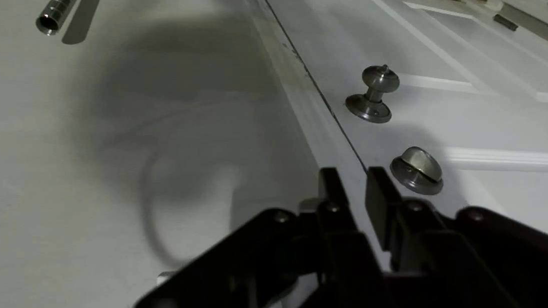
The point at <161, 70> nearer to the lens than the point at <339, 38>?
Yes.

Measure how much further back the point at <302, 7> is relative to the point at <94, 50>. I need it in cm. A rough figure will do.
~42 centimeters.

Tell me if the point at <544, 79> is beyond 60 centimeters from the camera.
Yes.

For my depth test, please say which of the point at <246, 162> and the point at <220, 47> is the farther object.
The point at <220, 47>.

